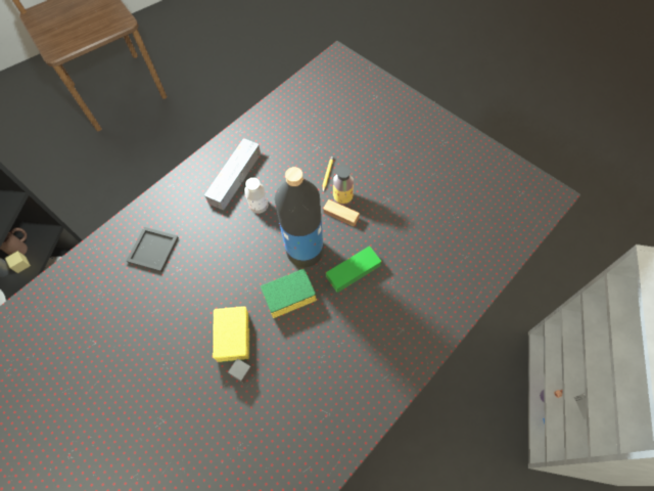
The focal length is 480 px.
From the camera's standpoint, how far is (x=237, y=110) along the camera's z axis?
8.368 feet

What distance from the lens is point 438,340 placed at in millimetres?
1033

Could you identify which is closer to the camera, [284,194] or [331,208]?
[284,194]

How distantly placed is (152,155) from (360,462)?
6.487 feet

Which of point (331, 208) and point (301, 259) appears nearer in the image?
point (301, 259)

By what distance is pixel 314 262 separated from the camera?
1.11 m

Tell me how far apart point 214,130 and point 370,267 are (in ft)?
5.57

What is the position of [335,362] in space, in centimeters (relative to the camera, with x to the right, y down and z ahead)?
(1.8, 24.8, 101.6)

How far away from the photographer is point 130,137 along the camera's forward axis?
97.91 inches

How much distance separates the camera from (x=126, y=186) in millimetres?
2351

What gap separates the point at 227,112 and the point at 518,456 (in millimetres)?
2083

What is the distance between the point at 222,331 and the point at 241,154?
1.502 feet

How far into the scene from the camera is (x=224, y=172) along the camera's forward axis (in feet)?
3.91

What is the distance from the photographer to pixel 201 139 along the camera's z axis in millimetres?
2470

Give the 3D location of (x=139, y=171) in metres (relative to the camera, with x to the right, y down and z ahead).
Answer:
(-0.933, -0.369, 2.390)

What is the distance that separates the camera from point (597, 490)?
1.72 meters

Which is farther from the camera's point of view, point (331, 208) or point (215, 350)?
point (331, 208)
